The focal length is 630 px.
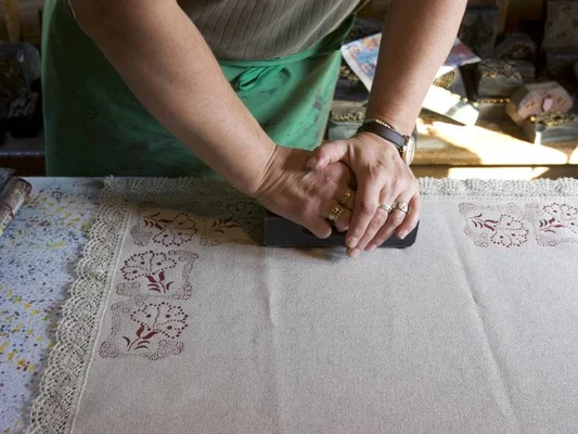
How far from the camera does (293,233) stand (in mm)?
833

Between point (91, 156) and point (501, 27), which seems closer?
point (91, 156)

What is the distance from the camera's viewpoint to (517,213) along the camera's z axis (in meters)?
0.92

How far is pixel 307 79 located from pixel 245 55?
0.51 feet

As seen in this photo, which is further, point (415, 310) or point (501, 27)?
point (501, 27)

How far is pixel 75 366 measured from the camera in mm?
671

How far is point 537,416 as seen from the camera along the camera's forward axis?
2.07ft

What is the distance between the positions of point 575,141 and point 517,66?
0.30m

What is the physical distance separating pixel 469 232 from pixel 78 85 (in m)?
0.64

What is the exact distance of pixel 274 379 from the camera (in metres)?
0.66

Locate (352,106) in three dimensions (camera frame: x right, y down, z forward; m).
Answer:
(0.20, -0.34, 1.95)

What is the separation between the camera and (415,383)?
2.17ft

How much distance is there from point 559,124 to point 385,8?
2.24 feet

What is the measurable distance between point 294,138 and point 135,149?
28cm

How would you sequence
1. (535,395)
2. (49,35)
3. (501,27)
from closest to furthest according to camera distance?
(535,395)
(49,35)
(501,27)

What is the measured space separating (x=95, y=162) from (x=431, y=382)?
0.68m

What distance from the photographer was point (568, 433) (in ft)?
2.02

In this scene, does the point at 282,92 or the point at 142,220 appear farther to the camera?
the point at 282,92

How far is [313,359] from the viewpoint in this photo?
27.0 inches

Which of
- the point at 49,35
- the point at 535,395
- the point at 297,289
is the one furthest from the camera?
the point at 49,35

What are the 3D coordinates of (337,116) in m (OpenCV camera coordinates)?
(0.15, -0.30, 1.89)

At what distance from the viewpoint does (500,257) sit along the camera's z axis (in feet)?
2.75

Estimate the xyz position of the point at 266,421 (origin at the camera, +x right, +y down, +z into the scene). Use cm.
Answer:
(-2, 20, 62)
